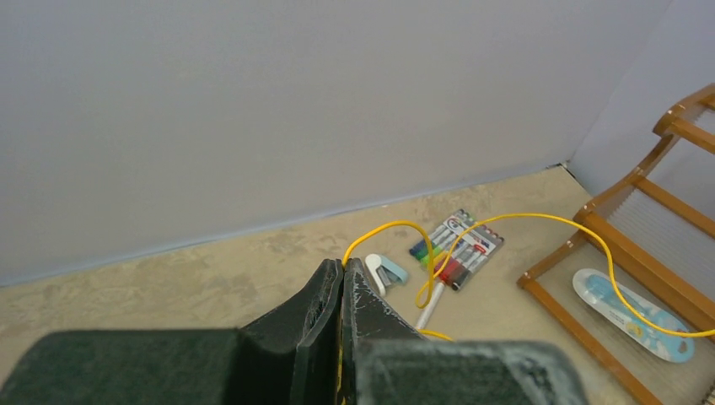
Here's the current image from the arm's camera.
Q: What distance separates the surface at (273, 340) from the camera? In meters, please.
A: I'd estimate 0.069m.
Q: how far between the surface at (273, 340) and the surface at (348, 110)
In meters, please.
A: Approximately 0.468m.
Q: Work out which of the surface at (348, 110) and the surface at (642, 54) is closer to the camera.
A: The surface at (348, 110) is in front.
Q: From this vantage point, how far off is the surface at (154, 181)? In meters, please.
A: 0.498m, roughly.
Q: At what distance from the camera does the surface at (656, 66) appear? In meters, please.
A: 0.594m from the camera.
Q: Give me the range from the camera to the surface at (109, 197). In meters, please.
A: Around 0.495m.
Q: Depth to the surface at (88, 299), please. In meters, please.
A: Maybe 0.531m.
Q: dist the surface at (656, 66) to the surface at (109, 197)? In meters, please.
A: The distance is about 0.871m.
